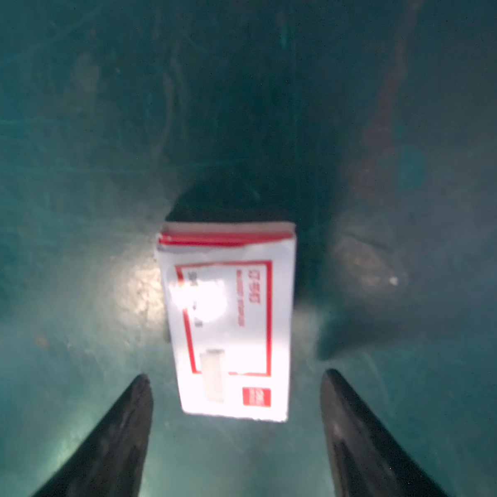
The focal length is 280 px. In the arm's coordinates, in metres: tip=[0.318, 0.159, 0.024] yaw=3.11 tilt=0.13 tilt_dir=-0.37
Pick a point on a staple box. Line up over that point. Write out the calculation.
Staple box: at (231, 322)
Spot straight below the gripper: (228, 387)
Error right in the image ≈ 0.001 m
Error up in the image ≈ 0.029 m
Image right, in the arm's axes = (cos(yaw), sin(yaw)) = (cos(3.11), sin(3.11)) = (-1.000, 0.032)
Image up, in the arm's axes = (-sin(yaw), cos(yaw)) = (-0.032, -1.000)
Move = error right · image right + error up · image up = 0.001 · (-1.000, 0.032) + 0.029 · (-0.032, -1.000) = (-0.002, -0.029) m
New position = tip + move = (0.318, 0.159) + (-0.002, -0.029) = (0.316, 0.130) m
Distance to move = √((-0.002)² + (-0.029)²) = 0.029 m
Lined up already (within 0.02 m)? 0.029 ≥ 0.02, so no
